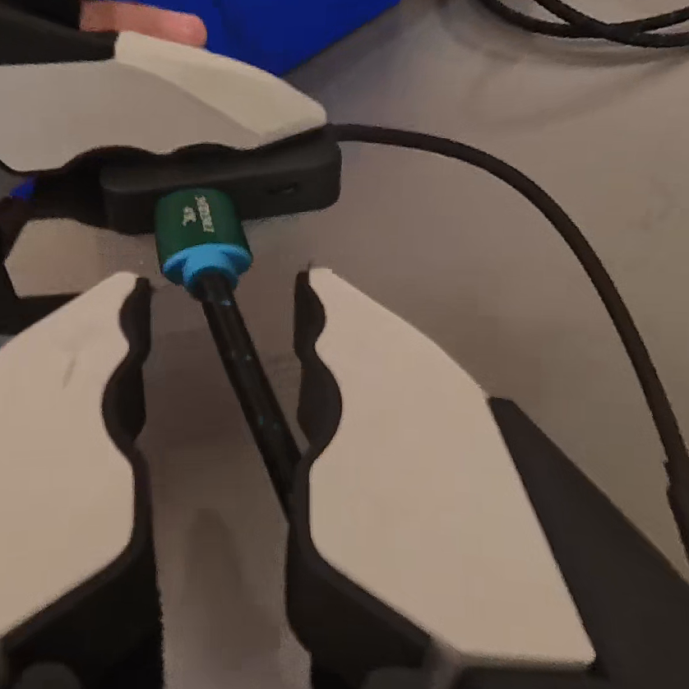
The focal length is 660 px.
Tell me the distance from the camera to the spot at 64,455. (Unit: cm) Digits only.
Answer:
7.8
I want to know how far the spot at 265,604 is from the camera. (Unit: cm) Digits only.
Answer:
24.7
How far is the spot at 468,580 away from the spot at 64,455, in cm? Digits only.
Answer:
4.9
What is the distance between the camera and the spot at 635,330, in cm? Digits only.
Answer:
27.5
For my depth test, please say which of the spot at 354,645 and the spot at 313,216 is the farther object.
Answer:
spot at 313,216
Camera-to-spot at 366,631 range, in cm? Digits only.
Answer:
7.0
